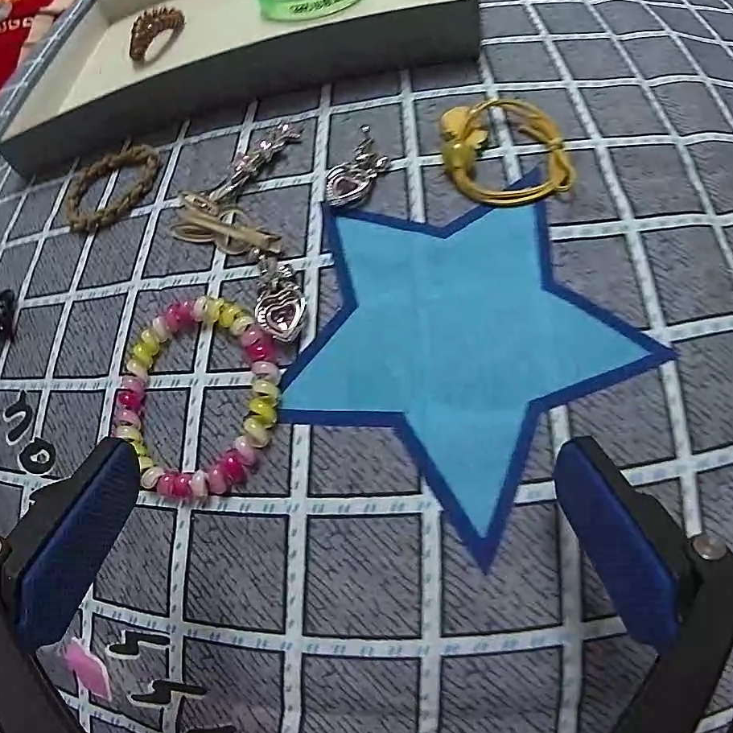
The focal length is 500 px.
If we moved the tray @ 84,88 instead of the camera, which way sideways would it need to go to be horizontally centred in the photo? right
Find the blue star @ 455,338 in the image. Is the tray @ 84,88 to the right or left of it? left
Given that the blue star won't move, must the heart pendant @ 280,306 go left or right to reach it? right
Is the heart pendant located up or down from the tray @ 84,88, as seen in the picture? down
The tray @ 84,88 stays put; to reach it, must the heart pendant move farther from the camera or closer to it? farther
From the camera's point of view, does the tray @ 84,88 need to move closer or farther to get to the blue star? closer
